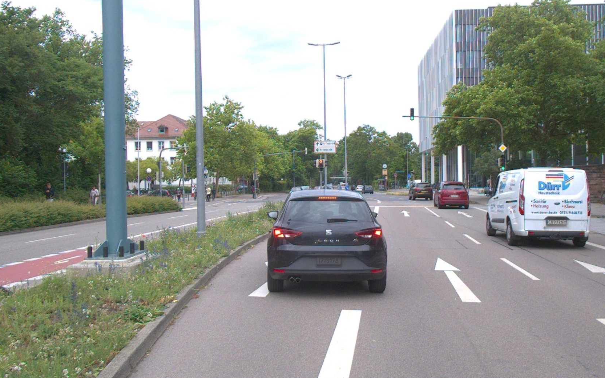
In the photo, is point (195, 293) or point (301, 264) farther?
point (195, 293)

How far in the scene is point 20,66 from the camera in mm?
33853

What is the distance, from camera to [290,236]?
7621 millimetres

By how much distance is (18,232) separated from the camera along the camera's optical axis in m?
22.9

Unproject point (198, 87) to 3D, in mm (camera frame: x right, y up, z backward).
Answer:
(-2619, 2431, -14842)

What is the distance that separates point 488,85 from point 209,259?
40789 mm

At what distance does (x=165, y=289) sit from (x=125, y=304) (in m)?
0.66

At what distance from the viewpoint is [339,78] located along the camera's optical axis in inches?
2905

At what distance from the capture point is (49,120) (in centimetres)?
3672

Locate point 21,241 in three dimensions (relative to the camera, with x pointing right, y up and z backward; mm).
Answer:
(-9022, -1594, -19209)

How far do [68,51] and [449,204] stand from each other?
34.3m

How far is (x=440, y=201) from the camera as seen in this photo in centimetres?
3464

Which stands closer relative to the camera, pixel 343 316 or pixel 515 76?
pixel 343 316

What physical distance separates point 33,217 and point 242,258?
49.8ft

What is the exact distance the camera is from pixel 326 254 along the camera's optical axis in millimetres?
7423

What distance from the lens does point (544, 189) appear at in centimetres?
1421

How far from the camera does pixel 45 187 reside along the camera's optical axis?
3934 cm

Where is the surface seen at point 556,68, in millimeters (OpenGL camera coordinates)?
(19796, 8965, -44925)

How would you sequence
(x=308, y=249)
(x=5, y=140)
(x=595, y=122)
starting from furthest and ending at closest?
(x=595, y=122) > (x=5, y=140) > (x=308, y=249)

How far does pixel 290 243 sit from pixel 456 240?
1011cm

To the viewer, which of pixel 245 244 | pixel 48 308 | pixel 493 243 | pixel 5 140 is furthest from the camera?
pixel 5 140

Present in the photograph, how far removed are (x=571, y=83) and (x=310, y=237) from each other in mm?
39272

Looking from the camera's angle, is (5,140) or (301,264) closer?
(301,264)
